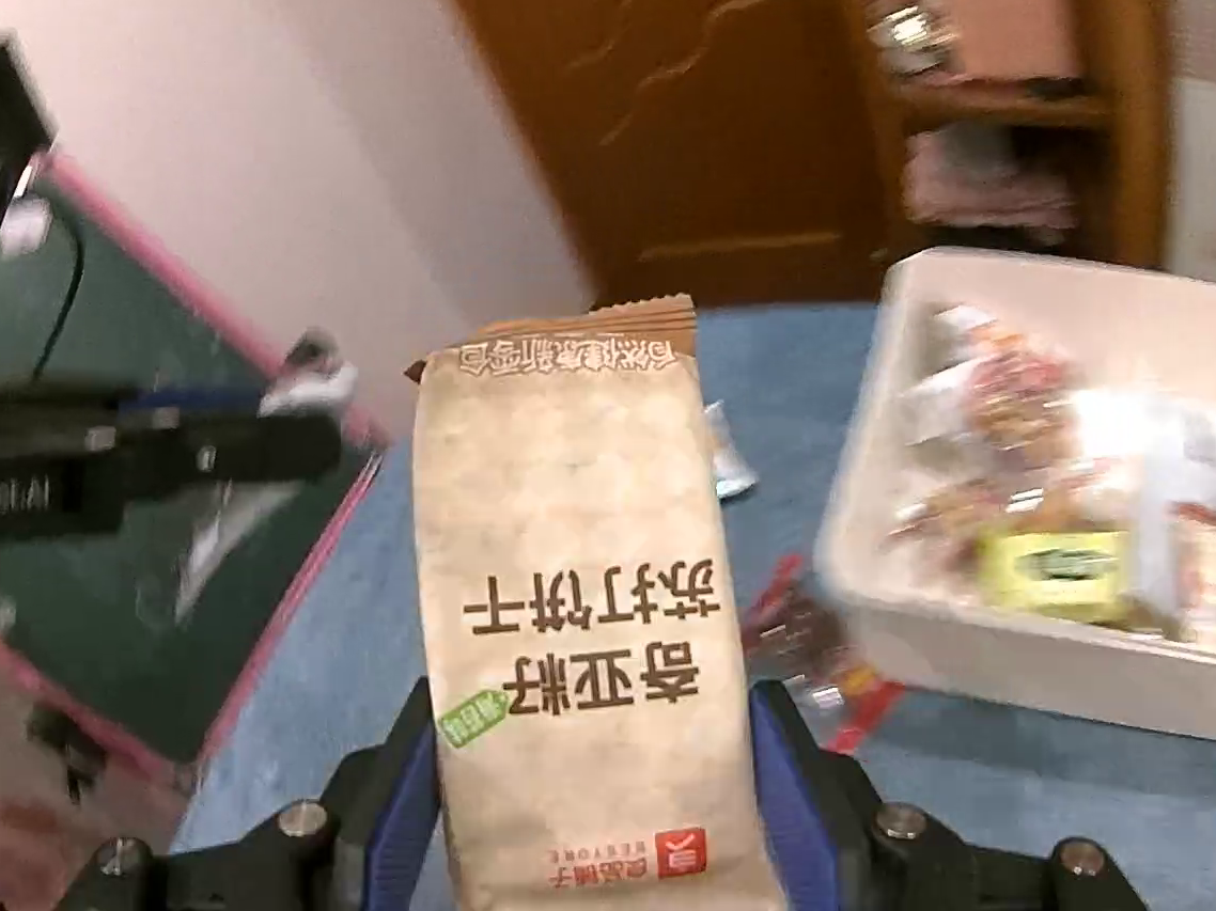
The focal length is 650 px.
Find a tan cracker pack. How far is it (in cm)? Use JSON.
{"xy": [588, 621], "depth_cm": 11.8}
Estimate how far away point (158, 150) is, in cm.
72.4
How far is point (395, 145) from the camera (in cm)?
113.4
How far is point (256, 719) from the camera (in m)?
0.416
